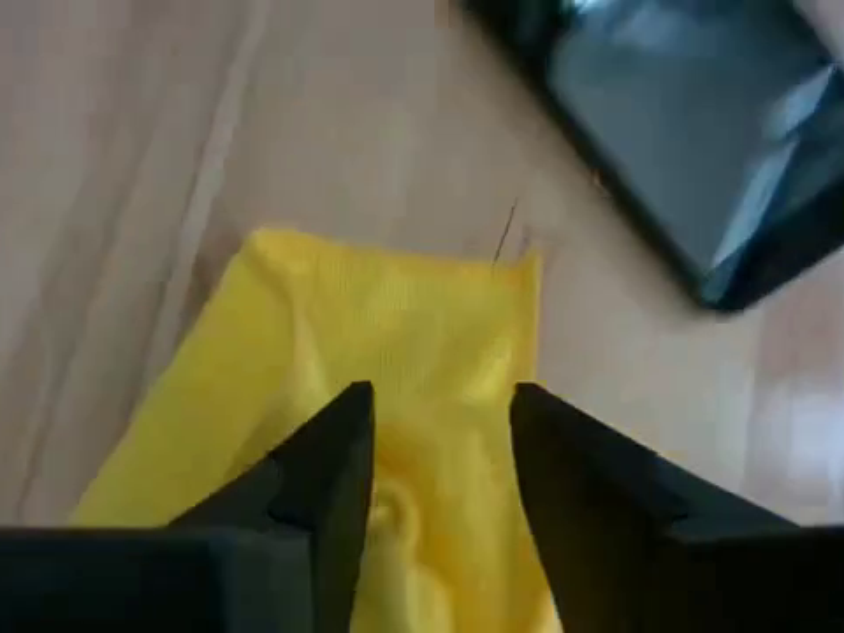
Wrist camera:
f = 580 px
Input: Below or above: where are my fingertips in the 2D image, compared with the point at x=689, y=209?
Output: Below.
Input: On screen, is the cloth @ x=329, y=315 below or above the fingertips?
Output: Above.
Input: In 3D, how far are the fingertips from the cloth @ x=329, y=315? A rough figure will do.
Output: 6 cm.
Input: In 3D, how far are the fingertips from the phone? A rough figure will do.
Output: 16 cm.
